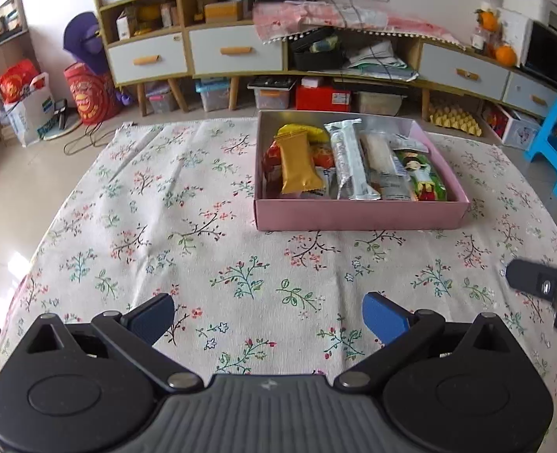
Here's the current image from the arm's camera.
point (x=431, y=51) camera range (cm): 89
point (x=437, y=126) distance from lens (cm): 114
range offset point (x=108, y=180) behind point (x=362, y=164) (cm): 9
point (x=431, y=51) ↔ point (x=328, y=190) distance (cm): 104
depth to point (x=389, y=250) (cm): 30
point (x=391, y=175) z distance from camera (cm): 31
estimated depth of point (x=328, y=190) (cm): 31
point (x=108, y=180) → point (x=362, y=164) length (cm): 36
